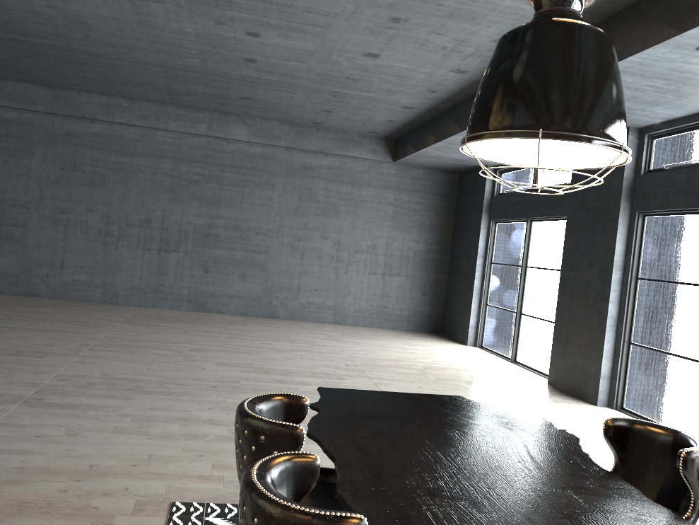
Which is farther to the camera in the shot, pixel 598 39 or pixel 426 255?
pixel 426 255

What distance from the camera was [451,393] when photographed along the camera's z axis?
8.28m

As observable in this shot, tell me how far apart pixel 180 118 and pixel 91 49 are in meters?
3.71

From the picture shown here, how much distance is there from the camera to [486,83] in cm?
226

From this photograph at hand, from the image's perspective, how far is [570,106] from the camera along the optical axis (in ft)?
6.77

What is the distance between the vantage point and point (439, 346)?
41.5ft

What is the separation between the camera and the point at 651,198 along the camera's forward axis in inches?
319

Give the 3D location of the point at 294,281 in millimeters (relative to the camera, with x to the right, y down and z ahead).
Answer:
(-1238, 420, 14096)

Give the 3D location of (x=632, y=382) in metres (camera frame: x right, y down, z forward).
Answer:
(3.74, 1.58, 8.27)

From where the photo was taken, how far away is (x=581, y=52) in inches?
82.8

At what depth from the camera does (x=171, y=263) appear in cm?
1357

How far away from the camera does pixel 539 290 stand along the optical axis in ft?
36.0

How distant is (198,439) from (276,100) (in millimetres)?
7737

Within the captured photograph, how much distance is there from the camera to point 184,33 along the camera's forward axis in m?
8.31

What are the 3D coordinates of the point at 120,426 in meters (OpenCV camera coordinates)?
(-1.97, 1.41, 5.43)

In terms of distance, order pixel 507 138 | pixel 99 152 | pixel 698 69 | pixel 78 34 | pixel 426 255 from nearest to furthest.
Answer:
pixel 507 138, pixel 698 69, pixel 78 34, pixel 99 152, pixel 426 255

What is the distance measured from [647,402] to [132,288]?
1013 cm

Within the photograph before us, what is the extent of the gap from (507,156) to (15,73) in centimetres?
1204

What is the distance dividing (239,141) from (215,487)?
1038cm

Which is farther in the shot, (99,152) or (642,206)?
(99,152)

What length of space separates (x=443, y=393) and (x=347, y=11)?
4841mm

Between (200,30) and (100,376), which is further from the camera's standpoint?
(200,30)

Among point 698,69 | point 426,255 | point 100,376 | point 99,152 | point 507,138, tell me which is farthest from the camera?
point 426,255
